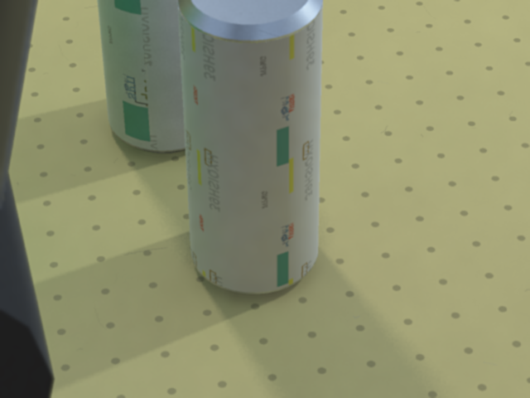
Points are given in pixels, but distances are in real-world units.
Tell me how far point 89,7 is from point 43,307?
21.2 centimetres

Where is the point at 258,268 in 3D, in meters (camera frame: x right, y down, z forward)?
(-0.002, 0.028, 0.644)

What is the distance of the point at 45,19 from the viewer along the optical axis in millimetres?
806

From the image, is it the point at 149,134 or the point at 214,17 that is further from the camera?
the point at 149,134

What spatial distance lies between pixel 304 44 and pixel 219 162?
6.0cm

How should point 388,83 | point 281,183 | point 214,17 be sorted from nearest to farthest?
point 214,17 → point 281,183 → point 388,83

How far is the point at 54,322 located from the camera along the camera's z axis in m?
0.648

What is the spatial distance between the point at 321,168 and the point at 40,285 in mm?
138

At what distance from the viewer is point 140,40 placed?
682 millimetres

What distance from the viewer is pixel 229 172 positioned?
0.612 metres

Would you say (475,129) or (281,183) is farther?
(475,129)

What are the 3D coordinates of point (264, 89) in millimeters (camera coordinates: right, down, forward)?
(0, -40, 585)

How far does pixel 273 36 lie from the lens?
0.571 m

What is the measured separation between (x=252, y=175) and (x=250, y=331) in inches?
2.74

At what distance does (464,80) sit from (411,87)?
2.6 centimetres

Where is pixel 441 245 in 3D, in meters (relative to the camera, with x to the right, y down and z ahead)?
(0.075, 0.020, 0.680)

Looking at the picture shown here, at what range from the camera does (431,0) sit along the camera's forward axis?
0.815 m

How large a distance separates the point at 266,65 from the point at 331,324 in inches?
4.81

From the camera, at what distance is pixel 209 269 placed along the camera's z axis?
0.654 m

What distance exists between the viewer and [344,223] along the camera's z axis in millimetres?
691

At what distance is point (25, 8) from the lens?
1.081ft

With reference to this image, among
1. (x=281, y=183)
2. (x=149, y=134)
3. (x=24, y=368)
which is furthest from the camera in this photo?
(x=149, y=134)

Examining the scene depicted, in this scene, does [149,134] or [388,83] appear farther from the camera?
[388,83]
